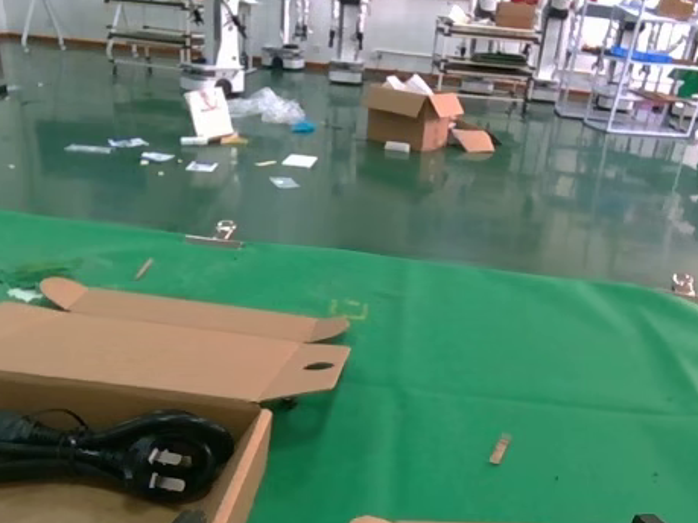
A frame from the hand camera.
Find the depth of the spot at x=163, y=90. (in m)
5.307 m

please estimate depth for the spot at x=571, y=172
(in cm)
412.4 cm

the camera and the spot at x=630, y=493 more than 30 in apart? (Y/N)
N

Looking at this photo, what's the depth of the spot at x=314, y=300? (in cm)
63.7 cm

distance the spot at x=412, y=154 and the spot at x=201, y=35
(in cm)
295.1 cm

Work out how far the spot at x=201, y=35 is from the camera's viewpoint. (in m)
5.951 m

